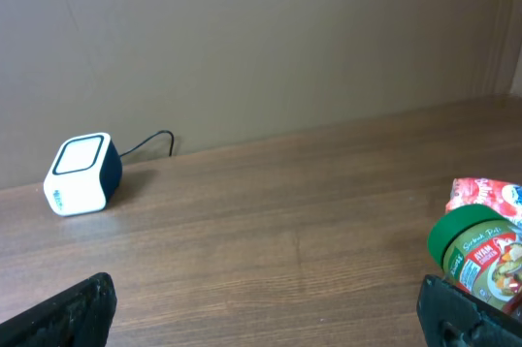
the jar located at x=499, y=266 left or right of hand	right
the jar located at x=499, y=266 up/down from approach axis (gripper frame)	down by 0.07 m
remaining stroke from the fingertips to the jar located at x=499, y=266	0.10 m
